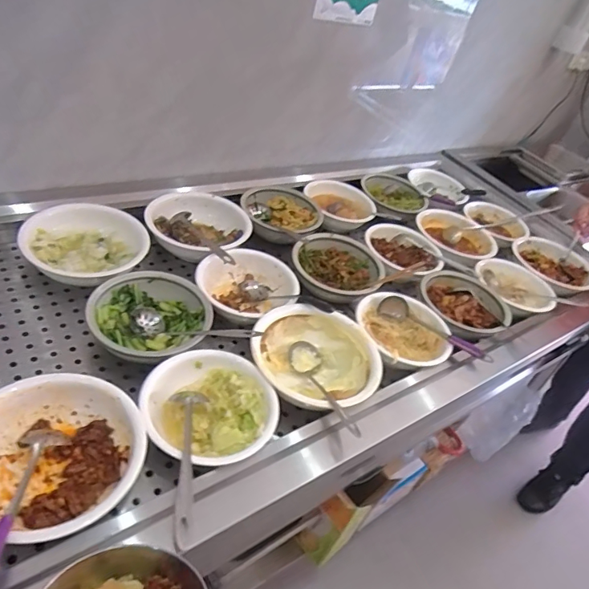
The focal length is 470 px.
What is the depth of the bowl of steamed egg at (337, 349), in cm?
92.0
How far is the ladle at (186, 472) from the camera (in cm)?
69.0
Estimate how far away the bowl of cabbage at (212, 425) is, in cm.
78.2
